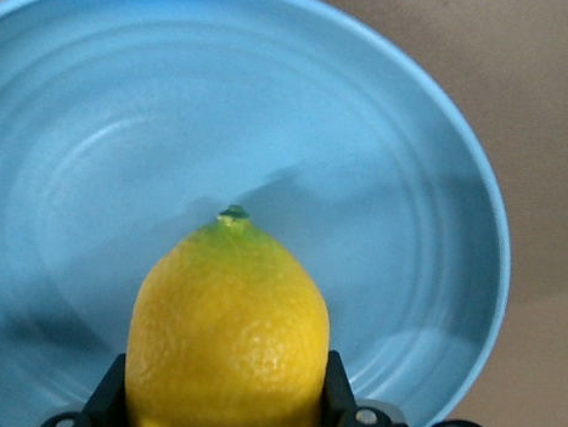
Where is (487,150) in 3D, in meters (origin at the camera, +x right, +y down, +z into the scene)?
(0.066, -0.021, 0.156)

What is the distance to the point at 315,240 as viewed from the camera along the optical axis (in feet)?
0.530

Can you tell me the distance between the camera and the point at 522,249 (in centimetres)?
17.3

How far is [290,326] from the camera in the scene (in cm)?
12.6

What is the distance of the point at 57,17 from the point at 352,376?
158 mm

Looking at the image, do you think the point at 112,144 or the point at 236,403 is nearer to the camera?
the point at 236,403

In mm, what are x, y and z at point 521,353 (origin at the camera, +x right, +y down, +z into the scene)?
(96, 57, 196)

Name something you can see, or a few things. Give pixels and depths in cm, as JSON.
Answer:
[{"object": "blue plate", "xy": [51, 149], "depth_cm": 14.7}, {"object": "lemon", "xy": [229, 349], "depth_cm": 11.8}]

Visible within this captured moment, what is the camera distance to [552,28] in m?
0.138

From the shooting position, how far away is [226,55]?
134 millimetres

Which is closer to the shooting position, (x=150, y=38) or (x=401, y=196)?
(x=150, y=38)

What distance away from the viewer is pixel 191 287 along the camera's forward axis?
125 mm

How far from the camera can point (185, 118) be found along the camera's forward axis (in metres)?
0.144

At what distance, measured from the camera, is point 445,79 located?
14.5 cm

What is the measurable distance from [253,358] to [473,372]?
0.274 feet

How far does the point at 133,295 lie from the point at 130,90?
0.078 m
